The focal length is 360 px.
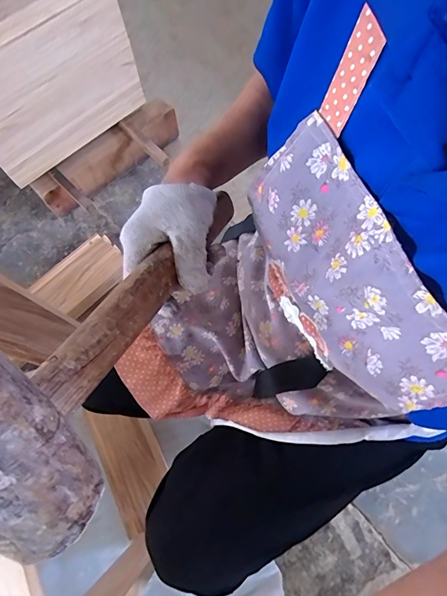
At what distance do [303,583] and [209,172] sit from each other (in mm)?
765

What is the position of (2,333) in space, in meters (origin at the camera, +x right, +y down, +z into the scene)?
(-0.338, 0.054, 0.554)

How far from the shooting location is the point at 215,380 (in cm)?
49.8

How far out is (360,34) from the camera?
0.653ft

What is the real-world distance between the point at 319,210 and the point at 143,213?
0.467 feet

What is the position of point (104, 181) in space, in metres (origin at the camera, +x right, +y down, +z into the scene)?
(-0.321, -0.316, 0.983)

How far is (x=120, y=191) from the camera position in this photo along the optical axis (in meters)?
1.000

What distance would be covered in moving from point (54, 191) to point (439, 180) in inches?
35.71

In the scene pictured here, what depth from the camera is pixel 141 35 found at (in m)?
1.206

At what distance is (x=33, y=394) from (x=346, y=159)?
217 millimetres

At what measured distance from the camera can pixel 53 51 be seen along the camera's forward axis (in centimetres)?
71.4

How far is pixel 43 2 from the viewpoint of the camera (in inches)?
25.93

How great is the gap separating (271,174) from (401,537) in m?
0.764

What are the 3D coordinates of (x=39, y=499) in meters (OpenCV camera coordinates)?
(-0.079, 0.086, 0.156)

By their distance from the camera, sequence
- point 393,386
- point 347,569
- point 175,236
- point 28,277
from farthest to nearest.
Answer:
1. point 28,277
2. point 347,569
3. point 175,236
4. point 393,386

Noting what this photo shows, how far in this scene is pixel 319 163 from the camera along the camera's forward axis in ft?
0.800

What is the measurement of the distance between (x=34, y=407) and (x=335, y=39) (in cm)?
25.6

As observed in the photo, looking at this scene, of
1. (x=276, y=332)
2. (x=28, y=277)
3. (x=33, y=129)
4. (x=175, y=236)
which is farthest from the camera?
(x=28, y=277)

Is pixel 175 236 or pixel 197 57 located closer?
pixel 175 236

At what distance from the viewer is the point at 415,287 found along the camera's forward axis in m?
0.200

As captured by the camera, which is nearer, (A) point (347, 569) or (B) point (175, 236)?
(B) point (175, 236)

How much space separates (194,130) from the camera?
1.090 m

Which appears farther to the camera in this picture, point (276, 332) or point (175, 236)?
point (276, 332)
